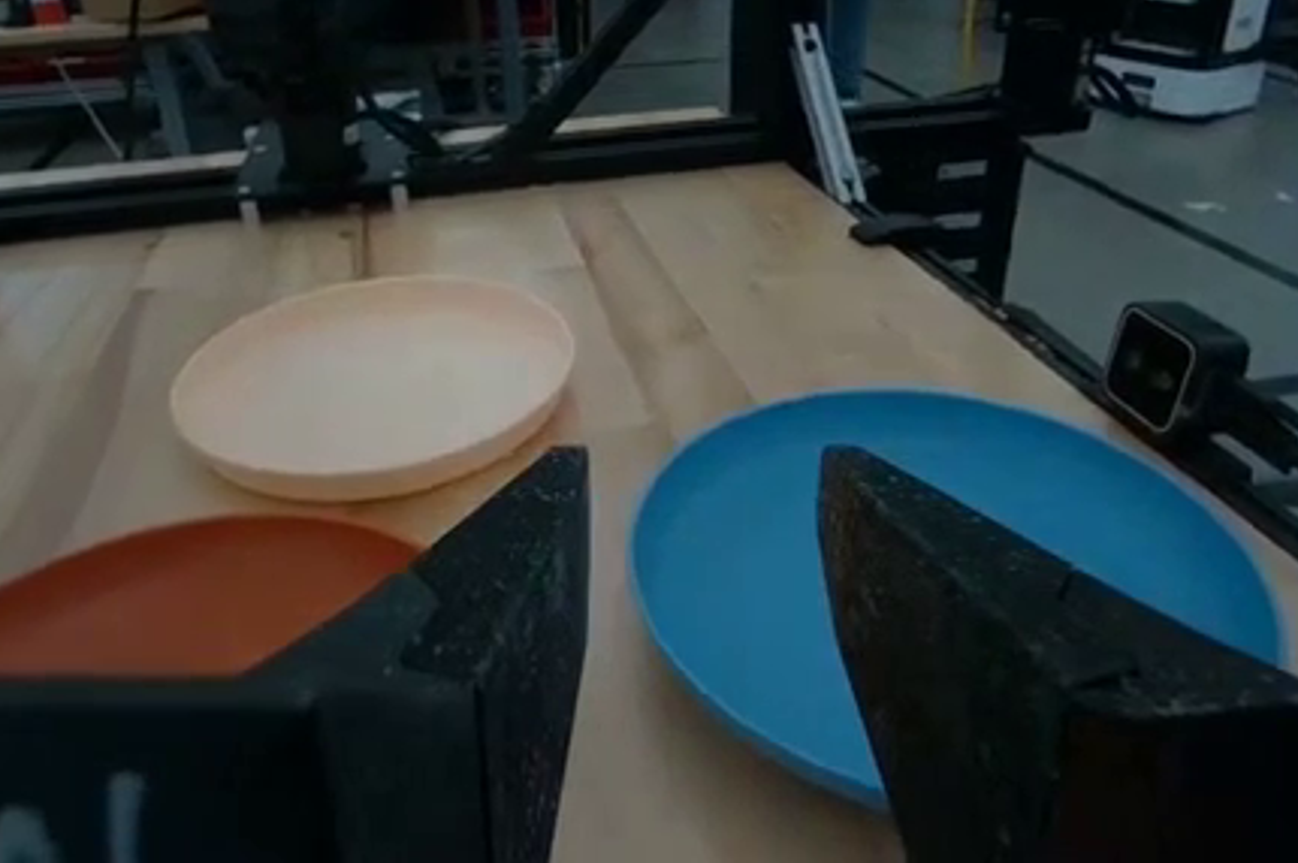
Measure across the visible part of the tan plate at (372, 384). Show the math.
Actual size ~ 18.7 cm
Opposite edges: (177, 425), (572, 353)
Size in pixels = sqrt((572 - 177)**2 + (425 - 353)**2) = 402 px
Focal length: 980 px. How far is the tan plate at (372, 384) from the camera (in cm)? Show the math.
Distance from the camera = focal length * actual size / size in pixels = 980 * 18.7 / 402 = 45.6 cm
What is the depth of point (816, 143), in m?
0.74
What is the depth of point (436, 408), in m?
0.46
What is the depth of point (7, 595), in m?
0.32
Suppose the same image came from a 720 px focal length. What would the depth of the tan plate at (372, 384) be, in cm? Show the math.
Distance from the camera = focal length * actual size / size in pixels = 720 * 18.7 / 402 = 33.5 cm
